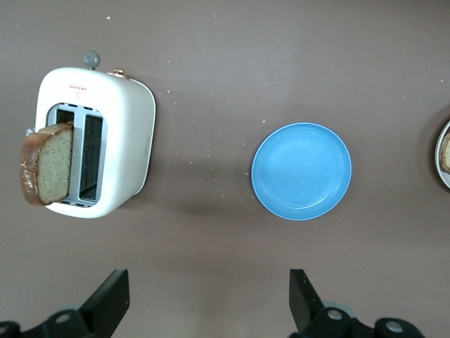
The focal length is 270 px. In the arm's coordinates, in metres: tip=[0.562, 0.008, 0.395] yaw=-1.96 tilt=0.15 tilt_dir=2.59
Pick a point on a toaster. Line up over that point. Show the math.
Toaster: pixel (116, 141)
Going straight down, the gripper lands at: (227, 155)
Offset right in the image ≈ -0.155 m
Offset up in the image ≈ 0.052 m
Image right, in the arm's axes = (cos(yaw), sin(yaw)) = (cos(-1.96), sin(-1.96)) = (-0.379, -0.925)
Image up, in the arm's axes = (-sin(yaw), cos(yaw)) = (0.925, -0.379)
Move = offset right · image right + offset up · image up = -0.155 · (-0.379, -0.925) + 0.052 · (0.925, -0.379) = (0.107, 0.124) m
Goal = tip + move = (0.562, 0.008) + (0.107, 0.124) = (0.669, 0.132) m
Length of the move = √(0.107² + 0.124²) = 0.164 m
Lined up before the move (within 0.02 m)? 0.164 ≥ 0.02, so no
